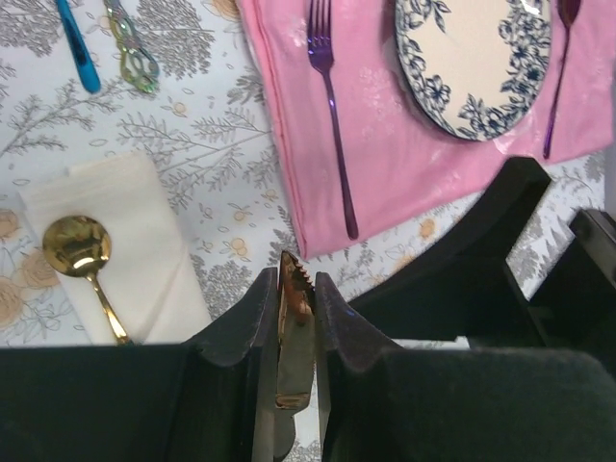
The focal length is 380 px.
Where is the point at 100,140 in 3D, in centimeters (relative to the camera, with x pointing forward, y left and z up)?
(26.9, 14.4, 6.8)

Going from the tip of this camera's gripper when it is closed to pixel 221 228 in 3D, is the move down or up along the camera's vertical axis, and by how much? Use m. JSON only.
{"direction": "up", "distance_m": 0.023}

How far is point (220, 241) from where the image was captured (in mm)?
317

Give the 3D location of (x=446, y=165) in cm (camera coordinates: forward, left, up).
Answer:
(39.6, -15.3, 7.3)

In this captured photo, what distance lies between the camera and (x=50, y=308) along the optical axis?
0.271 meters

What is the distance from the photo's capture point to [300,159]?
1.038 feet

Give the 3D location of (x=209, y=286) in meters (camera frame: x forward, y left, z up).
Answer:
(0.319, 0.077, -0.044)

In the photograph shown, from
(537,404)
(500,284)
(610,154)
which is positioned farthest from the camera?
(610,154)

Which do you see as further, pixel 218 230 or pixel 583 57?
pixel 583 57

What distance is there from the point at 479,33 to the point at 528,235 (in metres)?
0.258

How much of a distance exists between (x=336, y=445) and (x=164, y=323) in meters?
0.243

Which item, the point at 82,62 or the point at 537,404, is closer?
the point at 537,404

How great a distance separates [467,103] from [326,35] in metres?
0.174

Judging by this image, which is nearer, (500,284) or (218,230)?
(500,284)

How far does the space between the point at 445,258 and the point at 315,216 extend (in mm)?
180

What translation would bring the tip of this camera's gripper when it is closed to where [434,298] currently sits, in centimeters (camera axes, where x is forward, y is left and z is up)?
(2.6, -6.4, -1.2)

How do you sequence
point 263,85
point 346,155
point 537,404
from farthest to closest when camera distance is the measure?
point 346,155 > point 263,85 > point 537,404

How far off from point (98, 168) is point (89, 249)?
0.056 meters

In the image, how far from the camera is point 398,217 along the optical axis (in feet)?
1.251

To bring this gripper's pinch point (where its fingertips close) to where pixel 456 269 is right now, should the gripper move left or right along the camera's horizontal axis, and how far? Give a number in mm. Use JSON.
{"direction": "right", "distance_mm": 70}

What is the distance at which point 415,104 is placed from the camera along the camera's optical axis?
37.3 centimetres

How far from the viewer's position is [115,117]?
0.888 feet

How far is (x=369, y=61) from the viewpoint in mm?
343

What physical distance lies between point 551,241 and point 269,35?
45.6 cm

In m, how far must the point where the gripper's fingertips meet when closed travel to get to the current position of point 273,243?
0.190

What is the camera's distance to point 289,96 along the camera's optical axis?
0.305 metres

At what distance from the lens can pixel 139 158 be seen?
0.267m
